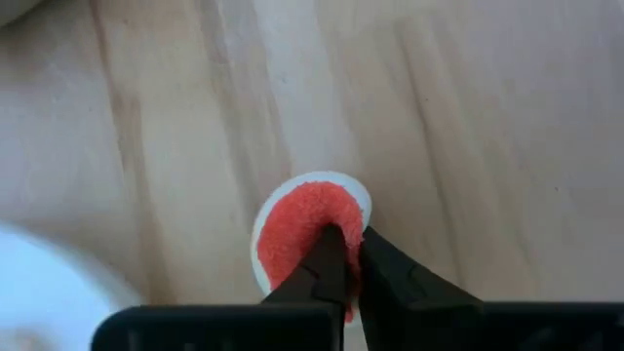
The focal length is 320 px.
[request] How far is pixel (325,176) from the small red-topped white donut at pixel (304,226)? Answer in a sentence.
[reply] The direct distance between pixel (325,176) and the small red-topped white donut at pixel (304,226) works out to 2.0 centimeters.
[request] I want to know how far the small red-topped white donut at pixel (304,226) is from the camera. Answer in a sentence.
[reply] The small red-topped white donut at pixel (304,226) appears at a camera distance of 9.4 centimeters.
[request] Camera-to-pixel (517,290) range? Answer in a sentence.
[reply] Pixel (517,290) is at a depth of 9.7 centimeters.
[request] Please report the distance between the lens and pixel (352,213). Answer in a sentence.
[reply] As far as I can tell, pixel (352,213) is 9.2 centimeters from the camera.
[request] How much is the distance from pixel (352,213) to pixel (517,290)? Answer in a sentence.
[reply] The segment joining pixel (352,213) and pixel (517,290) has a length of 5.7 centimeters.
[request] How far off is pixel (435,25) from pixel (289,147)? Answer in a sentence.
[reply] The segment joining pixel (289,147) and pixel (435,25) has a length of 6.1 centimeters.
